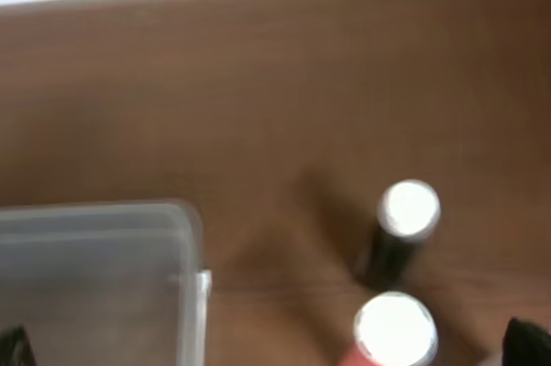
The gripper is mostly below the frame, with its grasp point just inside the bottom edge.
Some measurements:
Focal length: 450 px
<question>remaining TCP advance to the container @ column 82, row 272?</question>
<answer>9in</answer>
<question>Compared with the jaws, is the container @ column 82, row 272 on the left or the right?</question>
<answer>left</answer>
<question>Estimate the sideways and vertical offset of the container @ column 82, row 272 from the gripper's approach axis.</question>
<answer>left by 6in; down by 6in</answer>
